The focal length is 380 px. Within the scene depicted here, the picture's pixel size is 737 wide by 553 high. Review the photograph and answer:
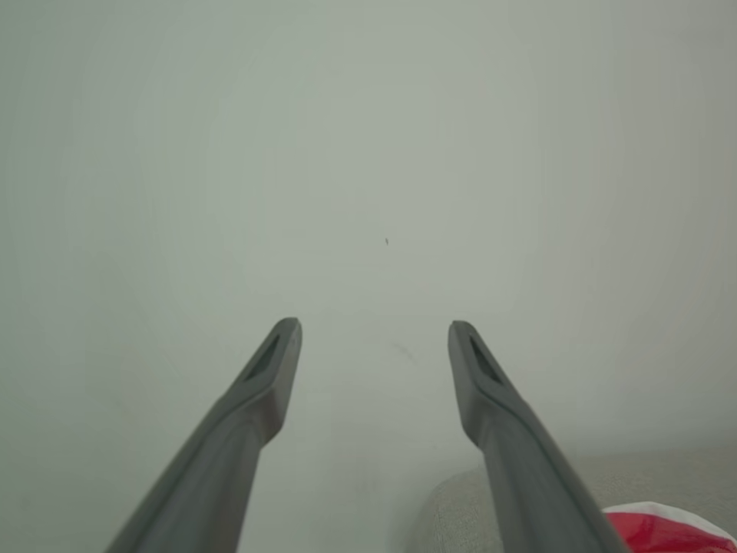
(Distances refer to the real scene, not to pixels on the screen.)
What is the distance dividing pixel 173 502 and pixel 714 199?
659 millimetres

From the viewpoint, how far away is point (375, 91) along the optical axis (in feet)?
1.572

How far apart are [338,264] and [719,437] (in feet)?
2.116

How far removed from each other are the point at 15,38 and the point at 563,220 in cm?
73.8

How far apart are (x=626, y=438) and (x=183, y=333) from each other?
0.678 metres

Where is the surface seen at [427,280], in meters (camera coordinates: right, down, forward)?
(0.080, 0.006, 0.511)

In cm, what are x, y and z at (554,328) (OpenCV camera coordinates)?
(26.1, 7.3, 51.6)

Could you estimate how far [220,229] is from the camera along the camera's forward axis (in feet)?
1.662

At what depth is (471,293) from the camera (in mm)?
512

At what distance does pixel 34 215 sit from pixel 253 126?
1.061 ft

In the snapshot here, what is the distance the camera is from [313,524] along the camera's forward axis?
57.2cm

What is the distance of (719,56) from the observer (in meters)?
0.453

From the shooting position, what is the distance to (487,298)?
0.512m

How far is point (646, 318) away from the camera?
1.664 feet

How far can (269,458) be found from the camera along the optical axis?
554 mm

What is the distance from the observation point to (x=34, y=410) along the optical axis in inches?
21.53

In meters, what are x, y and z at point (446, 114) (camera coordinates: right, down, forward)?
(0.097, -0.200, 0.480)

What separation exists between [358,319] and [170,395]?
29.9 centimetres
